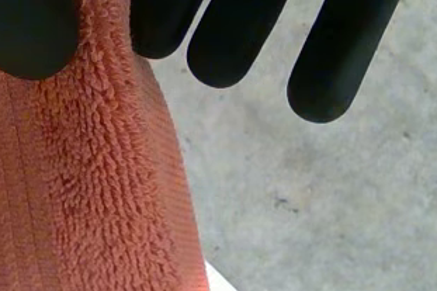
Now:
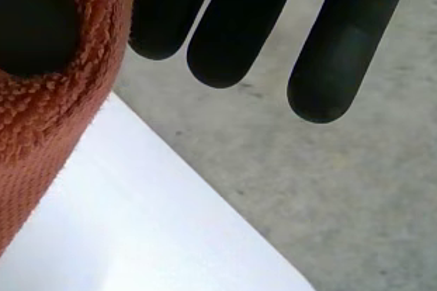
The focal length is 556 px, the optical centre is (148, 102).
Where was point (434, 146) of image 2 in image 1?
out of view
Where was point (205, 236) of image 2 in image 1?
out of view
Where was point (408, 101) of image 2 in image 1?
out of view
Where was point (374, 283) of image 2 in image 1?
out of view
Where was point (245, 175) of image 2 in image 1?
out of view
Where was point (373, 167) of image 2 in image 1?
[417, 285]
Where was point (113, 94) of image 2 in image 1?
hidden
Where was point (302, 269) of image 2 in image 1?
out of view
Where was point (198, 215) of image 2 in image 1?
out of view
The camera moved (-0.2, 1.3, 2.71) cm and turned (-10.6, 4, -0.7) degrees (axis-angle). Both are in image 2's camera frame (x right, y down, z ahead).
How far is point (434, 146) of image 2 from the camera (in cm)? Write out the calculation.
In image 1: out of view, so can't triangulate
Estimated depth ~ 57.0 cm
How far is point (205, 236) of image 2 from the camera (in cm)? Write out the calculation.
In image 1: out of view, so can't triangulate
Estimated depth ~ 49.2 cm
